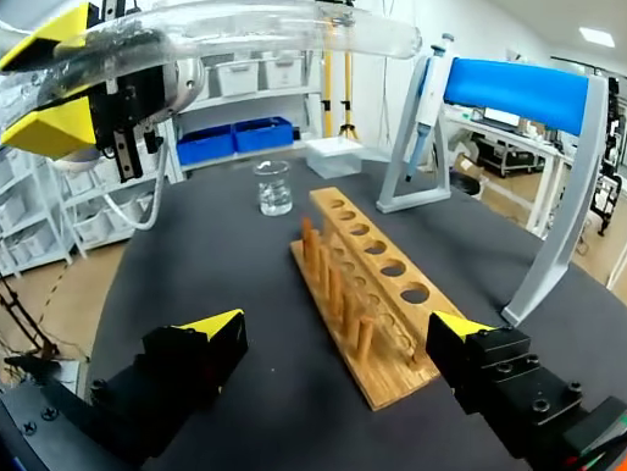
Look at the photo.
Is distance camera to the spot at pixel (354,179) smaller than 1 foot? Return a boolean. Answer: false
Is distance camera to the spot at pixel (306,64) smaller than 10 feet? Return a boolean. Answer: true
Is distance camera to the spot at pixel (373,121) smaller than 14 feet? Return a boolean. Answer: true
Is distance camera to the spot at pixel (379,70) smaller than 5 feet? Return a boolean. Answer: false
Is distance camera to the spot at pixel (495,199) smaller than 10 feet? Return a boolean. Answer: true
